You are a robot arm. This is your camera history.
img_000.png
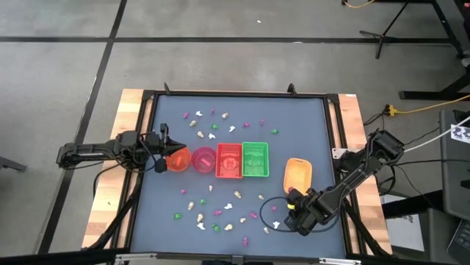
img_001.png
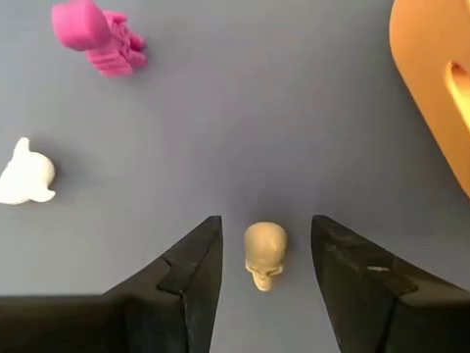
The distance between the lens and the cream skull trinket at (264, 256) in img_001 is 0.105 m.
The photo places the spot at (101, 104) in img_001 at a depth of 0.116 m.
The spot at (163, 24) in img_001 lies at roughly 0.109 m from the camera.
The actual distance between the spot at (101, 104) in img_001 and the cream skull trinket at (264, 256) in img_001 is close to 0.080 m.
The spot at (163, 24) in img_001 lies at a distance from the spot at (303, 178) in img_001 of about 0.071 m.
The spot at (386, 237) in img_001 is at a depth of 0.108 m.
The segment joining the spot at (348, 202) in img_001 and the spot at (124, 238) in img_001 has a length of 0.084 m.
